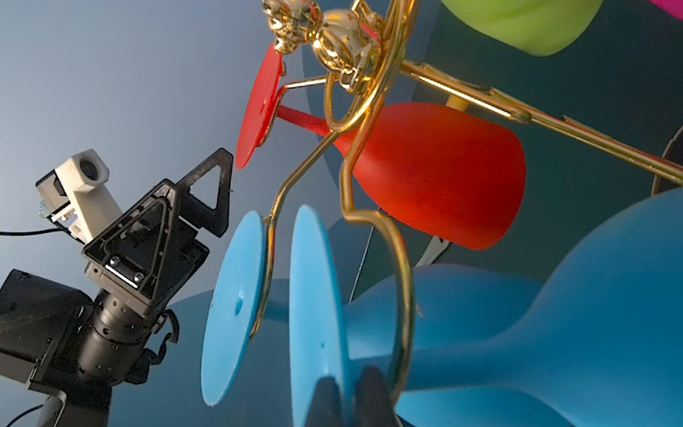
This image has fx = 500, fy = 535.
Operator: For this image, determine the depth of the point at column 300, row 328. Use cm. No need to be exact.
Robot: 13 centimeters
Operator: What distance is the point at column 678, row 299 from the camera at? Use cm. No need to be exact.
Robot: 11 centimeters
Operator: What's the distance to the point at column 511, row 151 from the camera position? Use cm. No need to be exact.
Robot: 32 centimeters
Operator: Find which of the point at column 605, row 321 and the point at column 176, row 253 lies farther from the camera.
Robot: the point at column 176, row 253
Operator: please estimate depth for the point at column 88, row 242
Use cm. No need to be exact.
Robot: 39 centimeters
Operator: What's the distance to the point at column 106, row 219 from the camera position? Use cm. No need to be exact.
Robot: 42 centimeters
Operator: Between the point at column 300, row 328 and the point at column 678, row 299, how far is it? Use cm. No need to be exact.
Robot: 9 centimeters
